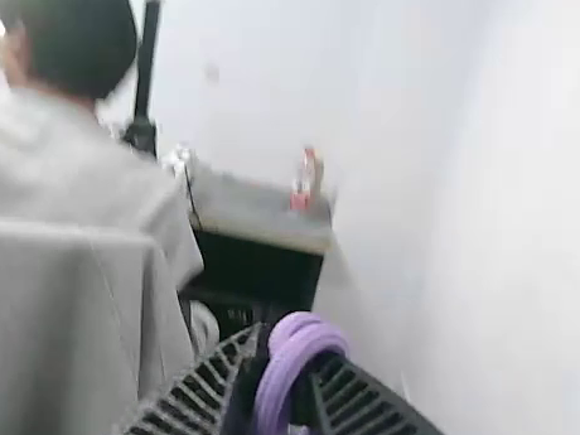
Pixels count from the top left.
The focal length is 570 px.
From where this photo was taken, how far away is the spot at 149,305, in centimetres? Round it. 65
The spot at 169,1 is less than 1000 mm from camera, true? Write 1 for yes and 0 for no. 0
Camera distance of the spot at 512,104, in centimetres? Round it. 103
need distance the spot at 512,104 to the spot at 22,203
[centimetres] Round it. 82
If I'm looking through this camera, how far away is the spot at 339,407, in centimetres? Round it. 10
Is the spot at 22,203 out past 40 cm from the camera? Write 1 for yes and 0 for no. 1
